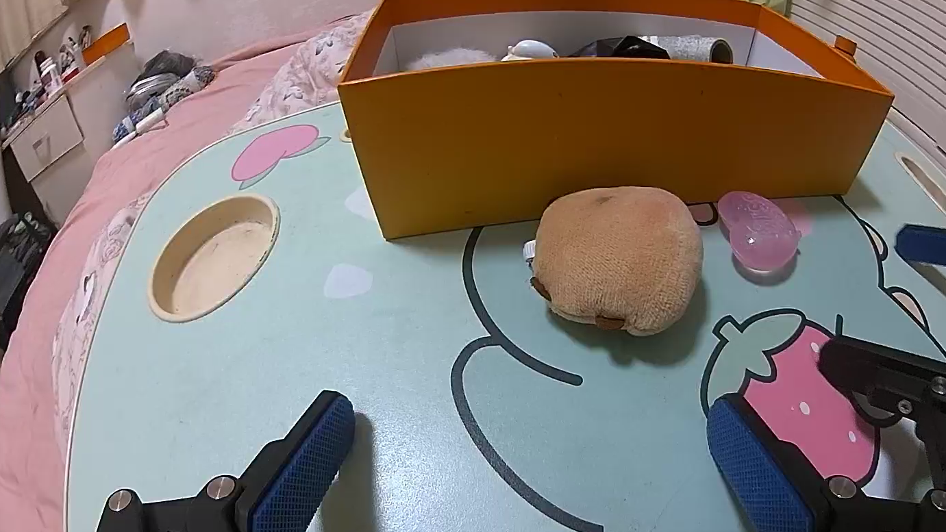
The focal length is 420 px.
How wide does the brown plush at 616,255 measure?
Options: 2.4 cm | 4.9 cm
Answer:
4.9 cm
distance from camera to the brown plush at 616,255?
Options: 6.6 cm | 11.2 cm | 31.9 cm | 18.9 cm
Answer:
11.2 cm
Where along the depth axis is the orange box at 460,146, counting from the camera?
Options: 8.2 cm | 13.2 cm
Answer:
13.2 cm
